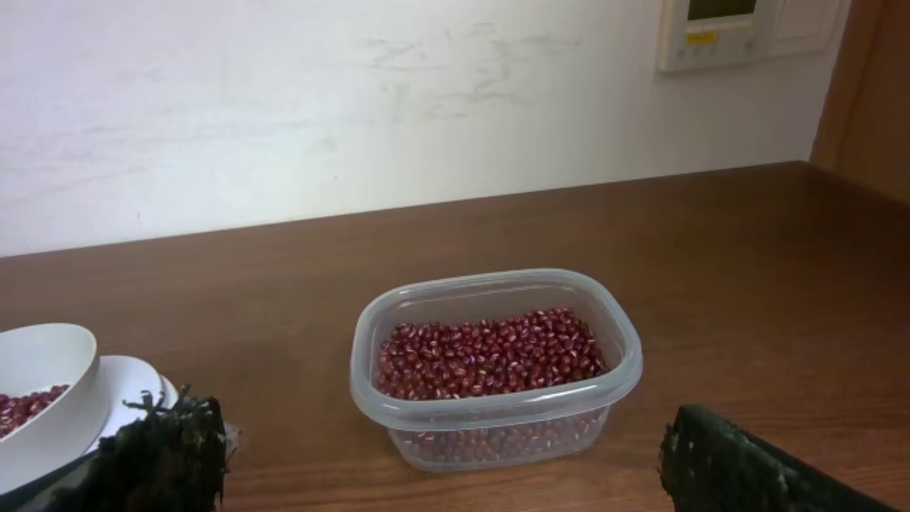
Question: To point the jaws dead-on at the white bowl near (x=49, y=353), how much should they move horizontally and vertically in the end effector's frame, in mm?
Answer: 262 millimetres left; 110 millimetres down.

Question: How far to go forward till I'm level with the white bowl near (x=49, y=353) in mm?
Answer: 170 millimetres.

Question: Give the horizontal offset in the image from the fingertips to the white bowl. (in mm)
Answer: 262 millimetres left.

